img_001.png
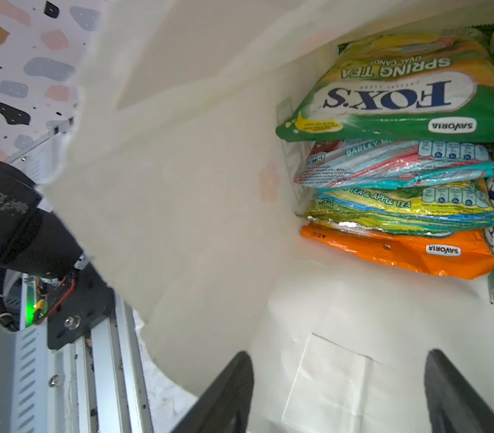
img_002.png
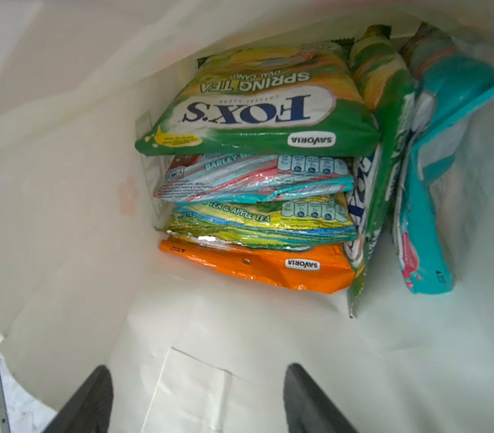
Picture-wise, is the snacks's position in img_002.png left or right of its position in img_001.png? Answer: Left.
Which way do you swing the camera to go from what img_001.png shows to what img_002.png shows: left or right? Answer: Right.
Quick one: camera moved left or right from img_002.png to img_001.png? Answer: Left.
